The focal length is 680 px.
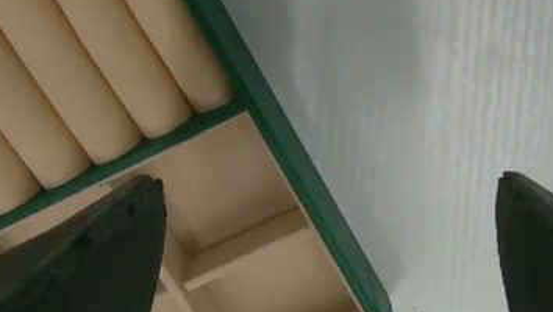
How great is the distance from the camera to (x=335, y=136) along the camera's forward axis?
202 mm

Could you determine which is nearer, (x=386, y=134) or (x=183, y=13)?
(x=183, y=13)

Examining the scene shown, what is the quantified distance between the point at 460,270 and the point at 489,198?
2.7cm

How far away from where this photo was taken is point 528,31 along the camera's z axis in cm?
18.5

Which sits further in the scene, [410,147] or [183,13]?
[410,147]

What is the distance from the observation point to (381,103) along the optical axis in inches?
7.75

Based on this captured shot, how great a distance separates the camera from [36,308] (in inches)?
3.52

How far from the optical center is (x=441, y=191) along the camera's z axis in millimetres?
208

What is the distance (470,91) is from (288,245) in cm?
7.2

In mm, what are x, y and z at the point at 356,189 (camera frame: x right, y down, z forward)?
(25, 10, 209)

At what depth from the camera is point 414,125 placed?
199 mm

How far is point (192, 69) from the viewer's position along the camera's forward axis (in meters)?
0.175

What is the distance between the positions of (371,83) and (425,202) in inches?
1.69

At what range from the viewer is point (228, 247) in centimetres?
20.7

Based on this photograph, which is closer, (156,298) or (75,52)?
(75,52)

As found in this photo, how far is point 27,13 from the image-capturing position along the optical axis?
175 mm

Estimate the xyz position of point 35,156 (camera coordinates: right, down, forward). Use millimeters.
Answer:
(-65, 0, 190)

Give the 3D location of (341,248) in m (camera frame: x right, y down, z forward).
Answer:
(0.019, 0.027, 0.196)

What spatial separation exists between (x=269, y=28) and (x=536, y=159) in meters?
0.091

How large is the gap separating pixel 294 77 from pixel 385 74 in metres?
0.026

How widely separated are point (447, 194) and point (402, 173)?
0.64 inches
